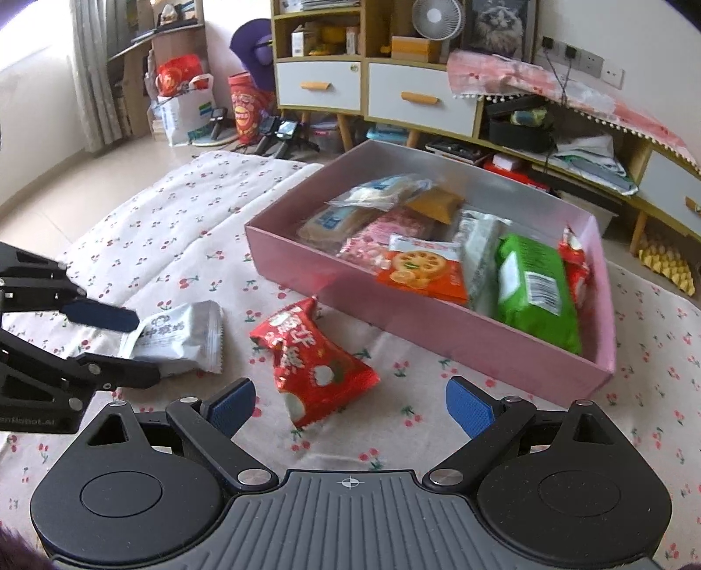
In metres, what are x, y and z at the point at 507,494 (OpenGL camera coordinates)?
(0.028, -0.035, -0.047)

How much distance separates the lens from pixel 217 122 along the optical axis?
1390mm

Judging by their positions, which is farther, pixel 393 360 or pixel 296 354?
pixel 393 360

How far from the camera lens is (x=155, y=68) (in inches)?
48.10

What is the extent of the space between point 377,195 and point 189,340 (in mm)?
170

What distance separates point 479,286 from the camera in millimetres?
206

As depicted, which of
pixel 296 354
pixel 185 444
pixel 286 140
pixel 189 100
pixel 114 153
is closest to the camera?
pixel 185 444

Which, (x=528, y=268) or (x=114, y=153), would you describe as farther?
(x=114, y=153)

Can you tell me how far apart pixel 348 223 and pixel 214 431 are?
0.199 meters

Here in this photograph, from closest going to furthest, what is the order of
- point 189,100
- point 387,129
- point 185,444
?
point 185,444 → point 387,129 → point 189,100

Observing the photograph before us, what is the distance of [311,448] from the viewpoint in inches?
6.26

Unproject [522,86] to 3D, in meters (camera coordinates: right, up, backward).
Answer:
(0.480, 0.605, -0.677)

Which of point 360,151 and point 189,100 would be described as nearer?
point 360,151

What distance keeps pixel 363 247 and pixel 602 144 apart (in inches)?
38.44

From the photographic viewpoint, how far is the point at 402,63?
80.4 centimetres

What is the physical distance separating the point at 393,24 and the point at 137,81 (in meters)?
1.823

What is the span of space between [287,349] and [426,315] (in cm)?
7.9

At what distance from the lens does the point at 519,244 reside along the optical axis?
0.210 m

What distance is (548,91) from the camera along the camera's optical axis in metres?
0.648

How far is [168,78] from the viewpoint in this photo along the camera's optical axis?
117.9 cm

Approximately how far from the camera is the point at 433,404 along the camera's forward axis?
0.583 feet

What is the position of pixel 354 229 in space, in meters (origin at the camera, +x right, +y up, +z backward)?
(0.002, 0.055, -0.243)

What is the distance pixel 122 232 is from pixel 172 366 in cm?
23.6
